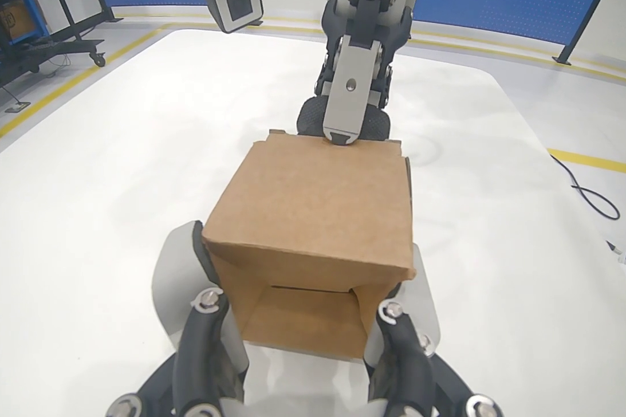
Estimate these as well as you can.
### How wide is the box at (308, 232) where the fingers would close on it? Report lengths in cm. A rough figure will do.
7 centimetres

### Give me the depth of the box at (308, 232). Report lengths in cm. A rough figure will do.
10 centimetres

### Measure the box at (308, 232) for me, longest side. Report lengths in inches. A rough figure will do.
5 inches

